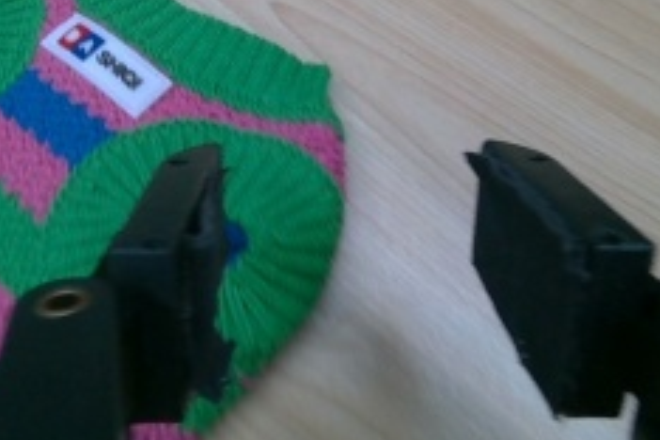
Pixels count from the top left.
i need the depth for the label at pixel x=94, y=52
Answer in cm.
17.0 centimeters
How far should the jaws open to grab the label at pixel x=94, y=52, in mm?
14 millimeters
